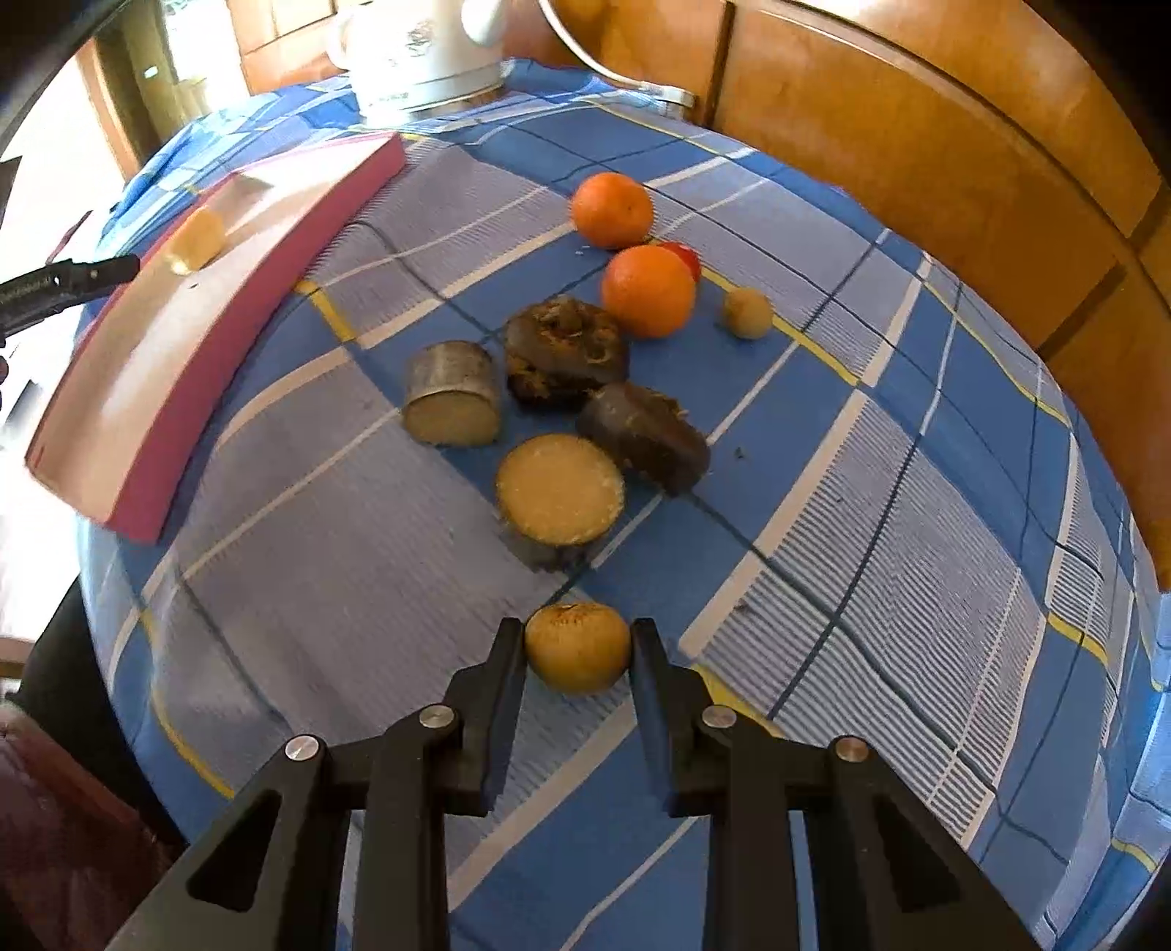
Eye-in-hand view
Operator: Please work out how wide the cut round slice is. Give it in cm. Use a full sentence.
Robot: The real-world width of the cut round slice is close to 3.6 cm.
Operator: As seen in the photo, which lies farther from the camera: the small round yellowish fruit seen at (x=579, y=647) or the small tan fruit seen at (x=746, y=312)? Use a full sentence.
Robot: Comparing the small round yellowish fruit seen at (x=579, y=647) with the small tan fruit seen at (x=746, y=312), the object at greater depth is the small tan fruit.
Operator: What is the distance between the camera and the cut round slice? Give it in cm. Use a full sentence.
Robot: The camera's distance to the cut round slice comes out to 12.3 cm.
